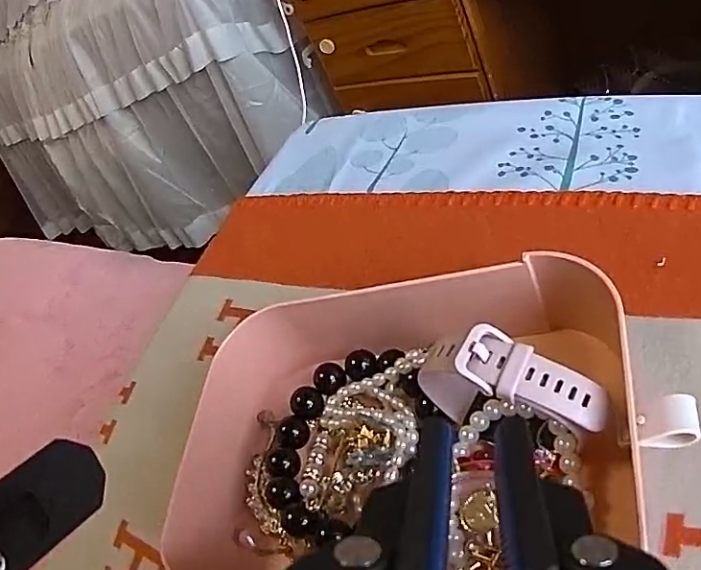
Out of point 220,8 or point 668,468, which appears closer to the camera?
point 668,468

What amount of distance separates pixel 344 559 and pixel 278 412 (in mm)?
211

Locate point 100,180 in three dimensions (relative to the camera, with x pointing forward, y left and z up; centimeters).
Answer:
(158.6, 74.0, 29.4)

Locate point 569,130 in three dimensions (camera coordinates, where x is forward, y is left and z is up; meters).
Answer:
(0.333, -0.131, 0.096)

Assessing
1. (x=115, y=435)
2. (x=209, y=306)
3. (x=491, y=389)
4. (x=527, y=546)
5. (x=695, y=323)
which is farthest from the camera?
(x=209, y=306)

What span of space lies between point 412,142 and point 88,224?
1823 millimetres

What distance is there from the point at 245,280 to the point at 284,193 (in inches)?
3.20

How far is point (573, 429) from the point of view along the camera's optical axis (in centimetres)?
17.5

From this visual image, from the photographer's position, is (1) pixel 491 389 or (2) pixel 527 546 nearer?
(2) pixel 527 546

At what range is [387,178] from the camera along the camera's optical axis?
0.376 m

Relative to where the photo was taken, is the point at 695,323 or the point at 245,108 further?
the point at 245,108

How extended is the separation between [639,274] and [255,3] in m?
1.054

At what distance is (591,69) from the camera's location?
3.549 feet

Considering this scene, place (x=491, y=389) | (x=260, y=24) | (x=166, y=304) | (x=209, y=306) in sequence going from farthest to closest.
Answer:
(x=260, y=24) → (x=166, y=304) → (x=209, y=306) → (x=491, y=389)

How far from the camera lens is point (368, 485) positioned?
21.8 centimetres

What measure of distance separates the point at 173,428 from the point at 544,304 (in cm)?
21.0

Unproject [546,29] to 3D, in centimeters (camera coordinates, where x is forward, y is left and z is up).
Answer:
(103.4, -36.8, 50.9)

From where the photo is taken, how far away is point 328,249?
0.350 metres

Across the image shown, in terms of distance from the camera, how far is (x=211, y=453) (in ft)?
0.804

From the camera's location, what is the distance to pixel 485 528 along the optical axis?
194 mm

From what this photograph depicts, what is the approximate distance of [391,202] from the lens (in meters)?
0.351

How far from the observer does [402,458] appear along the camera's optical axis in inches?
8.48

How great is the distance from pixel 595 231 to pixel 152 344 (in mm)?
277
